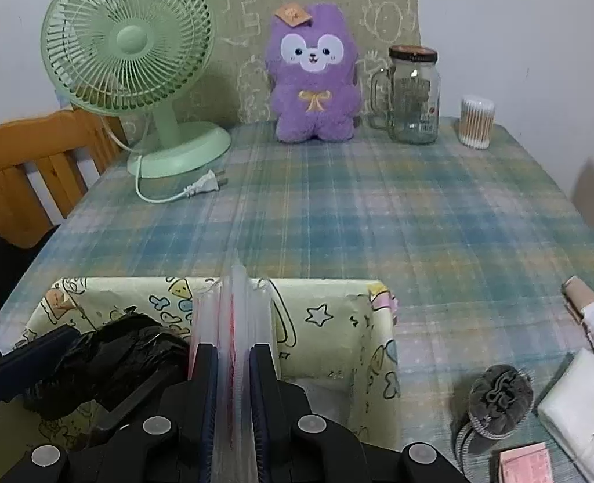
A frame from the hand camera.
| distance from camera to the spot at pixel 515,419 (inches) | 6.0 |
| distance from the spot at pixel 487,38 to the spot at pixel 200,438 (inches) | 26.8 |
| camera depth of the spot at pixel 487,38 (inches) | 19.1 |
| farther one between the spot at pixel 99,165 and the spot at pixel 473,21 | spot at pixel 99,165 |
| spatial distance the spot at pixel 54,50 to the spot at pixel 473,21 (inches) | 24.6 |
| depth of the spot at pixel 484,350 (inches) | 9.4 |
